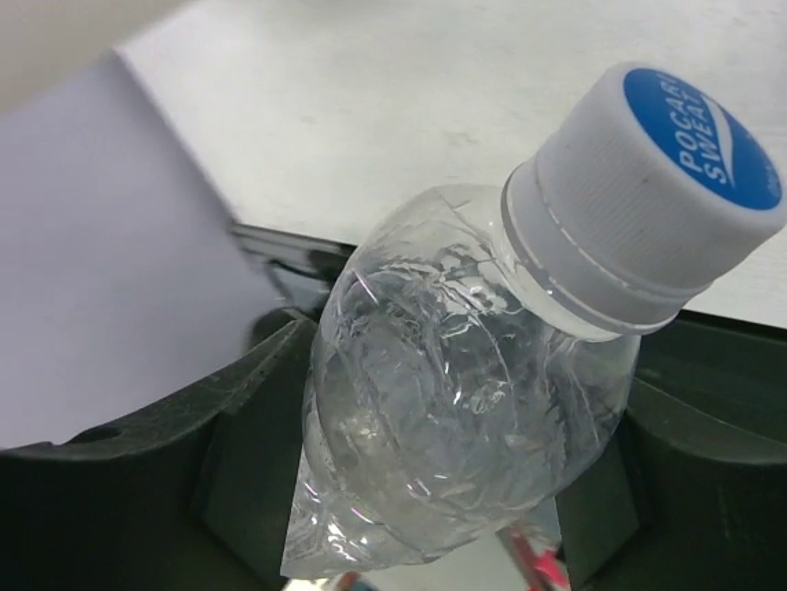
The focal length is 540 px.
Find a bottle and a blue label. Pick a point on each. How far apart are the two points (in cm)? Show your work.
Bottle: pixel (486, 319), depth ≈ 9.4 cm
Blue label: pixel (694, 131), depth ≈ 7.6 cm
Difference in the image plane ≈ 4.0 cm
Depth difference = 9.4 - 7.6 = 1.8 cm
Straight-line distance = √(difference in the image plane² + depth difference²) = √(4.0² + 1.8²) = 4.4 cm
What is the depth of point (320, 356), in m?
0.118
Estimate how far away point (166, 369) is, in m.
0.708
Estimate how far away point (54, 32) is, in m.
0.211
